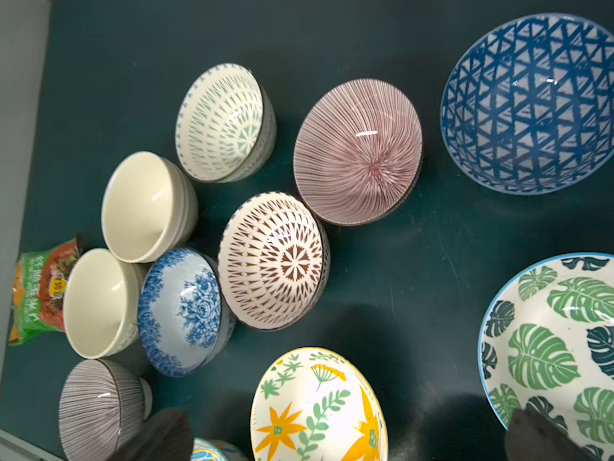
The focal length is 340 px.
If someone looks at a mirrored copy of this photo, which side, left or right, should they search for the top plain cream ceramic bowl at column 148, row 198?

right

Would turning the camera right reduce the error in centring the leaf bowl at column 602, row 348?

yes

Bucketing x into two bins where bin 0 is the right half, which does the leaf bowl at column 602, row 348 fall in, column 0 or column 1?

column 0

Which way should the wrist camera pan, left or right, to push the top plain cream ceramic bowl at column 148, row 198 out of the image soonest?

right

